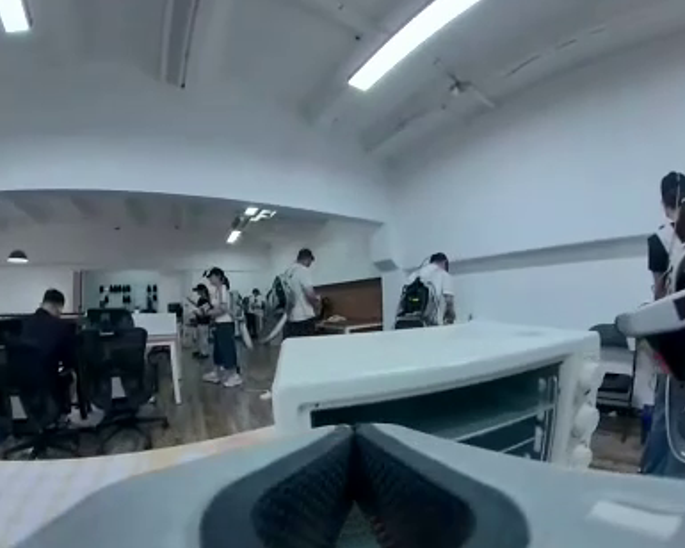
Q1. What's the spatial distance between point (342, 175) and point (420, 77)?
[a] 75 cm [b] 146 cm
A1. b

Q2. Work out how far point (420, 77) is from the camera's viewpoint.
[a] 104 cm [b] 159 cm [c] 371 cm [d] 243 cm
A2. d

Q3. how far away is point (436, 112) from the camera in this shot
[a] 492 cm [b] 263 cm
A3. b

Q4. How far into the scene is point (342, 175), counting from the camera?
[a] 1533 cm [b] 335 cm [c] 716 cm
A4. b

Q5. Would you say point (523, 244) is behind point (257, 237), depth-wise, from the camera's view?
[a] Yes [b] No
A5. b

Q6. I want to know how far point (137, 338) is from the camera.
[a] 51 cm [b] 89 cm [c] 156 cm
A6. c

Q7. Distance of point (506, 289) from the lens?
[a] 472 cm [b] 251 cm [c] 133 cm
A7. b

